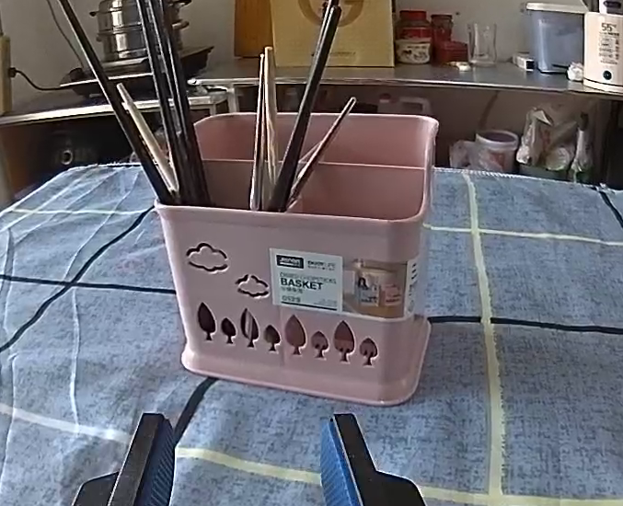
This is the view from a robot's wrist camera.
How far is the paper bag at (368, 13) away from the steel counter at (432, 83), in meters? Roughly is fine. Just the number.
0.31

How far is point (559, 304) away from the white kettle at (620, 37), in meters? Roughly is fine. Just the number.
1.00

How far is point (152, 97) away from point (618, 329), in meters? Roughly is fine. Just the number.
1.26

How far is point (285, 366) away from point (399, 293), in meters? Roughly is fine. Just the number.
0.09

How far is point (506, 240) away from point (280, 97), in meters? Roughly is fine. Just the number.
1.22

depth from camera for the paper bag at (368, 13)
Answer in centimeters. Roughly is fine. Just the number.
136

